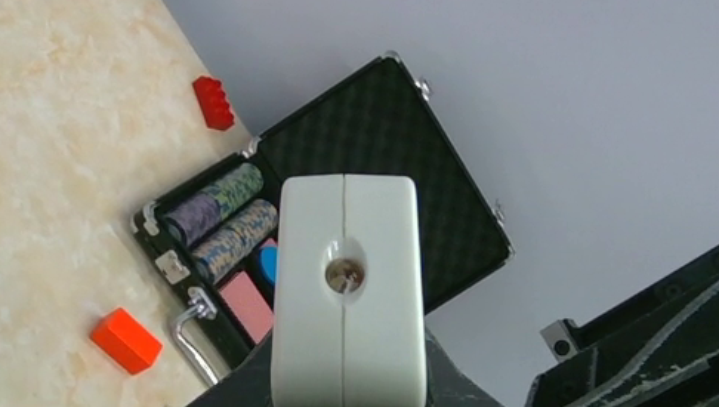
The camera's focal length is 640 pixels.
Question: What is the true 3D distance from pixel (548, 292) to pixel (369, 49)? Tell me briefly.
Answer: The real-world distance between pixel (548, 292) and pixel (369, 49) is approximately 41.2 cm.

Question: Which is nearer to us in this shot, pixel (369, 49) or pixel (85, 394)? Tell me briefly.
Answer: Comparing pixel (369, 49) and pixel (85, 394), the smaller distance from the camera belongs to pixel (85, 394).

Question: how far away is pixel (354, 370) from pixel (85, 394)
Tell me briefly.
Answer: A straight line from pixel (85, 394) to pixel (354, 370) would be 47.2 cm long.

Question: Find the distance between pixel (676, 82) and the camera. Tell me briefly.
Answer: The range from the camera to pixel (676, 82) is 76.2 cm.

